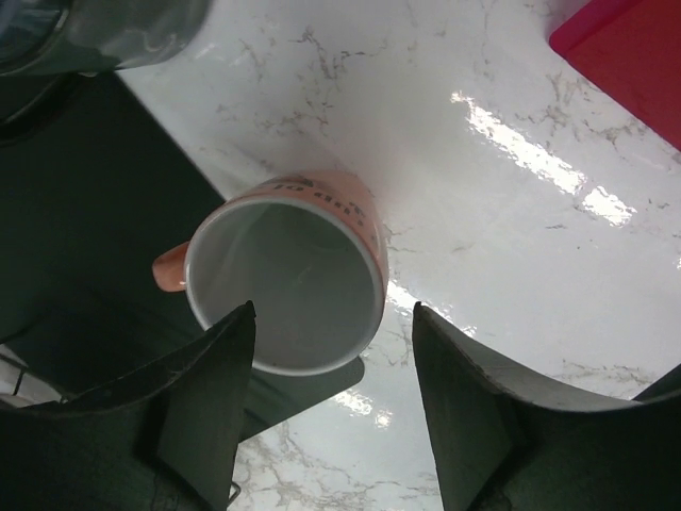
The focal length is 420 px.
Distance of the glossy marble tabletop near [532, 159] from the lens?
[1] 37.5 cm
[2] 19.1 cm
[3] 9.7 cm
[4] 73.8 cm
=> 2
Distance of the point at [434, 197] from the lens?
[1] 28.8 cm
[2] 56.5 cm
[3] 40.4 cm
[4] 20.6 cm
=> 4
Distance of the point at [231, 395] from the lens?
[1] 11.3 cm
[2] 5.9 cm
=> 1
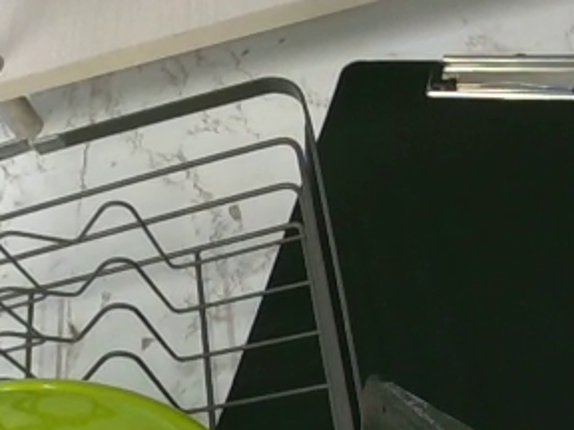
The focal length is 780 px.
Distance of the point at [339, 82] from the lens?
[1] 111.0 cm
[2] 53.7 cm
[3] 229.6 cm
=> 2
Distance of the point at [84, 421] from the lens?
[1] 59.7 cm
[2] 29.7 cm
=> 2
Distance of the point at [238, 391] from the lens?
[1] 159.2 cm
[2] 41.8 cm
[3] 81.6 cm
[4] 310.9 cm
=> 2
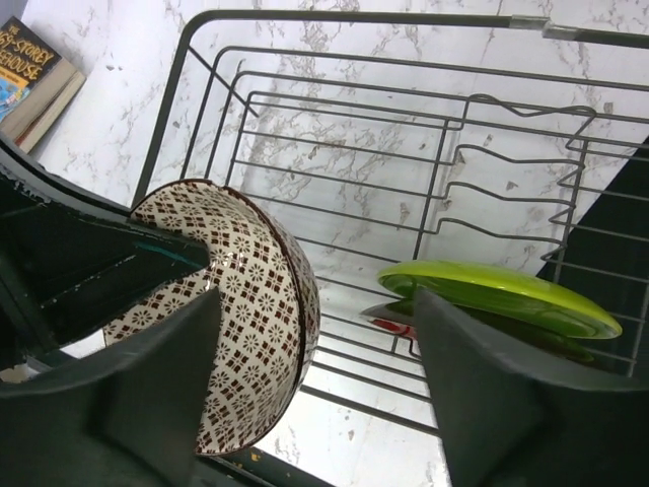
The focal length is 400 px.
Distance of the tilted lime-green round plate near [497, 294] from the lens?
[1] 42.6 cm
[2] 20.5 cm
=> 2
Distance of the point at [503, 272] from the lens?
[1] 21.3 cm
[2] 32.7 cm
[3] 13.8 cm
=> 1
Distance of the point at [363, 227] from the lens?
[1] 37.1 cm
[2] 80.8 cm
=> 1
